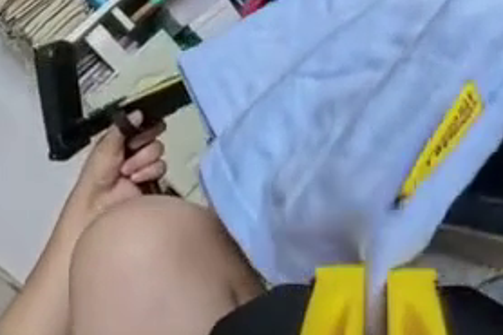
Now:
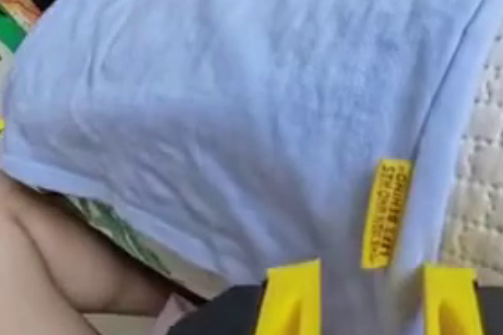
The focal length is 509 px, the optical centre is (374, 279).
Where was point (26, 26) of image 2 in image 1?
hidden
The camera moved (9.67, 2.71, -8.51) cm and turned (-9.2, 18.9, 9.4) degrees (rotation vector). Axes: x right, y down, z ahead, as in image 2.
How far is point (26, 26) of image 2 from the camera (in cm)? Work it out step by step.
Same point in image 1: hidden, so can't triangulate
Depth by eye ~ 176.3 cm
